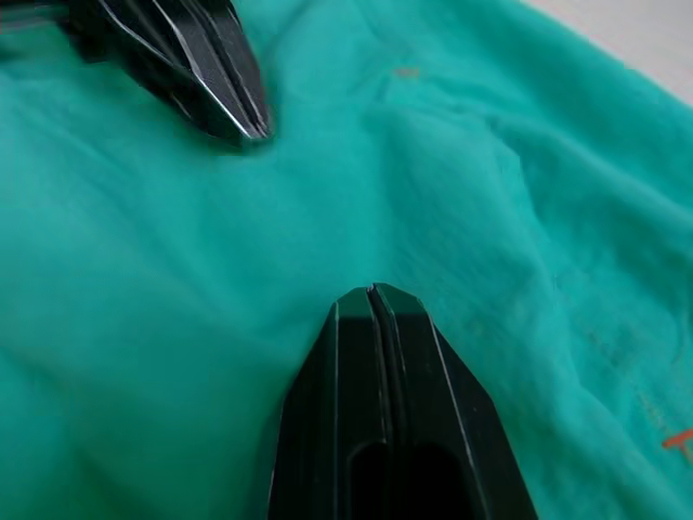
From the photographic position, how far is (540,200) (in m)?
0.114

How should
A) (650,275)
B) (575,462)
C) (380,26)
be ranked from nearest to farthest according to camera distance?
(575,462)
(650,275)
(380,26)

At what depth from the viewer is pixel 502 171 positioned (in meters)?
0.115

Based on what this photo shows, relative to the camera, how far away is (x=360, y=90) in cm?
13.2

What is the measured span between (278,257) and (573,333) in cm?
6.9

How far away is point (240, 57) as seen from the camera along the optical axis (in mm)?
114

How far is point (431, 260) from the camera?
102 millimetres

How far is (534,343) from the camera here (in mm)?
88

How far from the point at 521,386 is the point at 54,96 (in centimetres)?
13.7

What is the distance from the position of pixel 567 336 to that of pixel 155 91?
121mm

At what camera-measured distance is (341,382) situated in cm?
6.3

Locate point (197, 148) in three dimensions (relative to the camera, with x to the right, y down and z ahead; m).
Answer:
(-0.040, -0.029, 0.113)

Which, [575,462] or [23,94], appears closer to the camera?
[575,462]

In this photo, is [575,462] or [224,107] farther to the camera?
[224,107]

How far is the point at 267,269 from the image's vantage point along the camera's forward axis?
100 millimetres

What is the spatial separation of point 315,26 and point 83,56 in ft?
0.234

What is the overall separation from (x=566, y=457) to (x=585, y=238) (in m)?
0.057

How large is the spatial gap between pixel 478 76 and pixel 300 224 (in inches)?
3.45

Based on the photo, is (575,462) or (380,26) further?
(380,26)

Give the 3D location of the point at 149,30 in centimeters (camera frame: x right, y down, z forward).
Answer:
(-5.0, -5.8, 10.7)

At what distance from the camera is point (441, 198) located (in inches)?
4.23

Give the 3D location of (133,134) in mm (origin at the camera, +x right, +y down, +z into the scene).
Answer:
(-57, -33, 112)

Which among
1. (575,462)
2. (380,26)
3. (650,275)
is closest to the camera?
(575,462)
